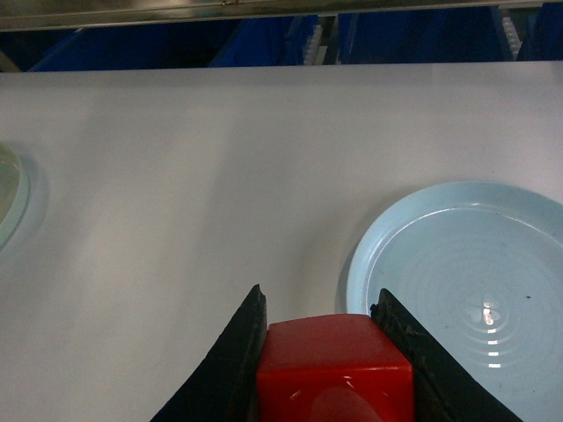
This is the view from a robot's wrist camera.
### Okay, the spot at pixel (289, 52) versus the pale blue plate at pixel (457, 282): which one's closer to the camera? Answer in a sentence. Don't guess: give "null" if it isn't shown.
Checking the spot at pixel (289, 52) against the pale blue plate at pixel (457, 282), the one with less depth is the pale blue plate at pixel (457, 282).

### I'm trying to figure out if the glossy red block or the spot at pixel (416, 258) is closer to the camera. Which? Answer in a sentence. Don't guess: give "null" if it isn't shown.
Measured from the camera, the closer of the glossy red block and the spot at pixel (416, 258) is the glossy red block.

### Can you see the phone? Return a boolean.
False

